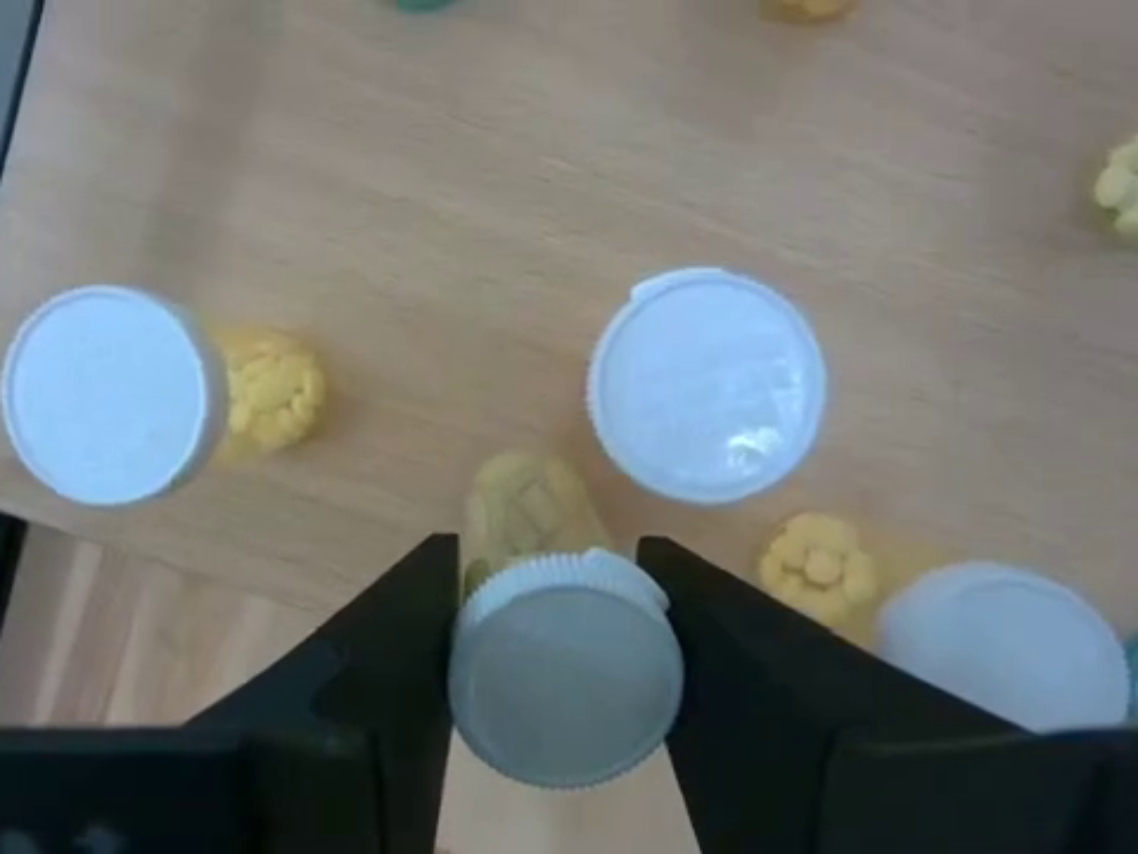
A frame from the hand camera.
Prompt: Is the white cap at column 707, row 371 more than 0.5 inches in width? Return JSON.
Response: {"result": true}

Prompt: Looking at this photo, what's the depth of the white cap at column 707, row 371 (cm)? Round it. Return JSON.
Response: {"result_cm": 9}

